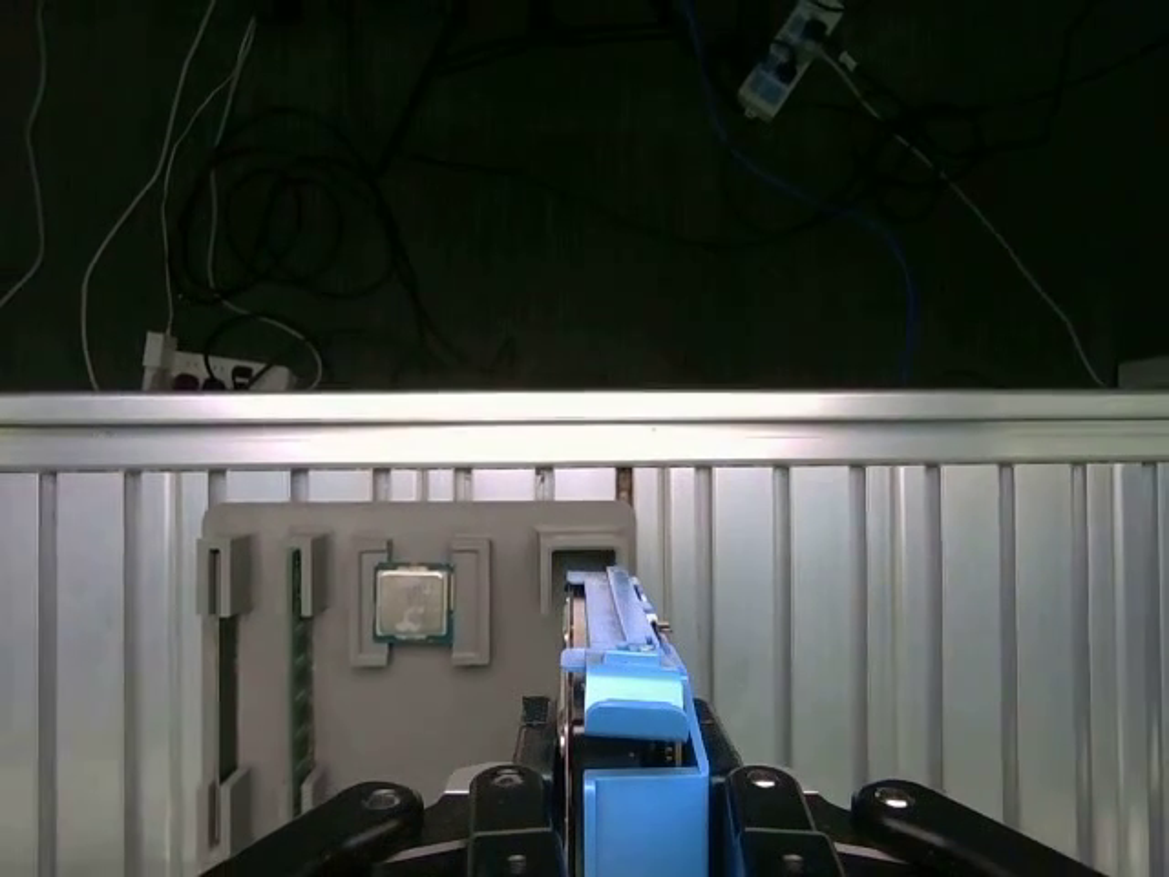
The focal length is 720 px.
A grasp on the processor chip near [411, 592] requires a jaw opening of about 35 mm.
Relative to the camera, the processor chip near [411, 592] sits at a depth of 334 mm.
